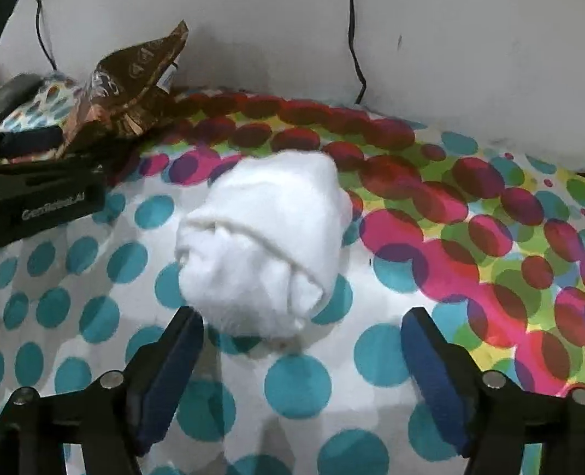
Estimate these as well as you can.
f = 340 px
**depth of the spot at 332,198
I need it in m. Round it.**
Somewhere near 0.12 m.

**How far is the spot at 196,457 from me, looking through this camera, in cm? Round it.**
Close to 10 cm.

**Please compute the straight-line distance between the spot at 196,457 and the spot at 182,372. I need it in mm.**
Somewhere around 40 mm.

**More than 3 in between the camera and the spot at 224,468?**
Yes.

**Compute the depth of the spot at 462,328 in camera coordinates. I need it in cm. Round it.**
It's about 12 cm away.

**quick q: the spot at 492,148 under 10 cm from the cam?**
No.

